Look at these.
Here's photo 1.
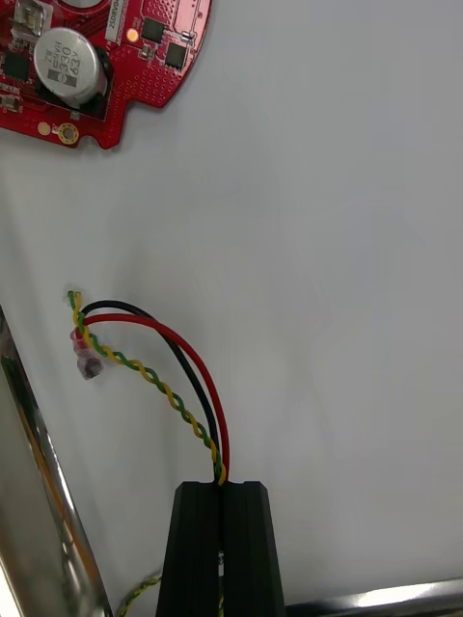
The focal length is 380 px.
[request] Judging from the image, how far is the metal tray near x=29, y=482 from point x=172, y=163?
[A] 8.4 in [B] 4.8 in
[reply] [B]
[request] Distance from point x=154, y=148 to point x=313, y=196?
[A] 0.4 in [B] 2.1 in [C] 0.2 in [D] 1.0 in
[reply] [B]
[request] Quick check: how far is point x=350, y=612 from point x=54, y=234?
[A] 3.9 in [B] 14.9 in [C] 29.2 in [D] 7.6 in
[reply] [D]
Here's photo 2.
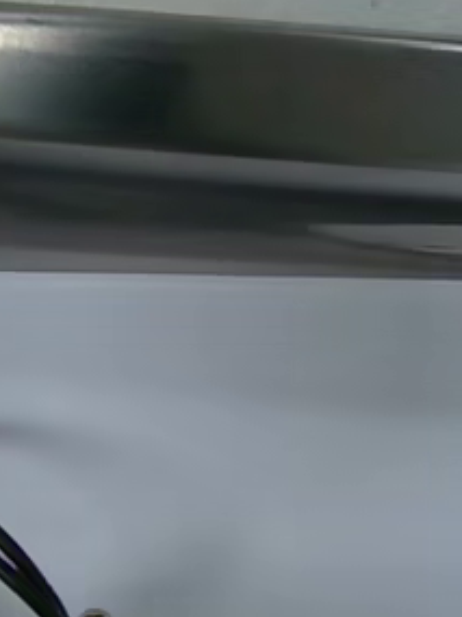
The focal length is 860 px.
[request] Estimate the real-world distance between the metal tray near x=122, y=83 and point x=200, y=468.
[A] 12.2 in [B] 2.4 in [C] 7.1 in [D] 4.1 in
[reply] [B]
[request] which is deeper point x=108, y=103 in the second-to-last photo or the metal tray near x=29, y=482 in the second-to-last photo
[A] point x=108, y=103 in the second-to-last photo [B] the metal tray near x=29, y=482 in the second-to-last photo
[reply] [B]
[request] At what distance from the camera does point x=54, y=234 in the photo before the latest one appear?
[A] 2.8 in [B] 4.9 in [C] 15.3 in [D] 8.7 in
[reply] [B]
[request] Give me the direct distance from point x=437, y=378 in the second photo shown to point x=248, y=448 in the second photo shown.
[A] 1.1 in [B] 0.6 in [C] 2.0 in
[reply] [A]
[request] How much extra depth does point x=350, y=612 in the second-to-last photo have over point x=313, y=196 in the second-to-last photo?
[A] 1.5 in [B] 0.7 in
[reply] [A]
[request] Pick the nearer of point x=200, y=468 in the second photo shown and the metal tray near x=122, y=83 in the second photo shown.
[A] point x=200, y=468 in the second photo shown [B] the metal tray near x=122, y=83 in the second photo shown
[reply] [B]
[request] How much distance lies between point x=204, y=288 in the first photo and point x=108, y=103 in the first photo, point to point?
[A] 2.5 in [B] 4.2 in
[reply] [A]
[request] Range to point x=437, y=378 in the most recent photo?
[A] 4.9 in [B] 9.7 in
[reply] [A]
